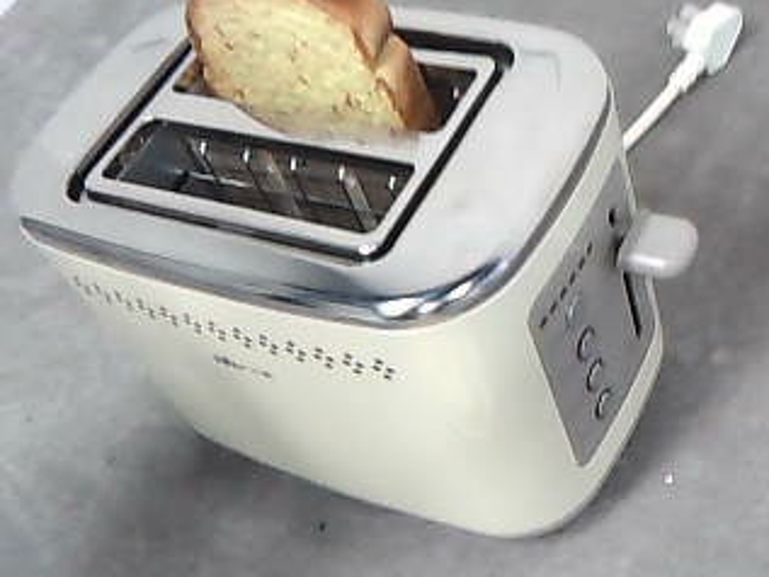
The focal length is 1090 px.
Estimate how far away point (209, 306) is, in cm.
43.1
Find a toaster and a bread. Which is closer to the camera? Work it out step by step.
Toaster: at (403, 318), depth ≈ 37.9 cm
Bread: at (297, 42), depth ≈ 44.6 cm
Compare the depths: 37.9 < 44.6
Answer: toaster
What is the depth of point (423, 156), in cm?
41.1
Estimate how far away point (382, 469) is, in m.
0.492
